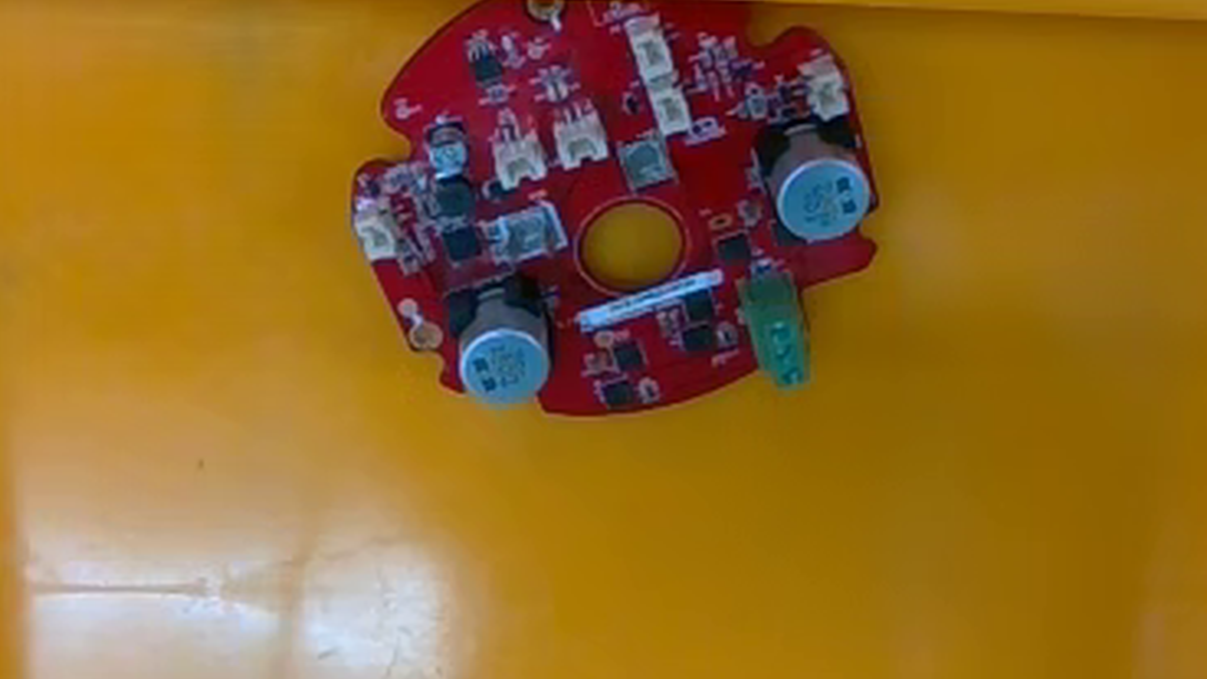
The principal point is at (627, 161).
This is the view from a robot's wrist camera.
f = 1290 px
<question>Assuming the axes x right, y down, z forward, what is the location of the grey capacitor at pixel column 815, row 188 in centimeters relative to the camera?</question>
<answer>[3.2, 0.5, 21.8]</answer>
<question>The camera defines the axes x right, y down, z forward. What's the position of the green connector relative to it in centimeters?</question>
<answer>[2.6, 2.8, 23.6]</answer>
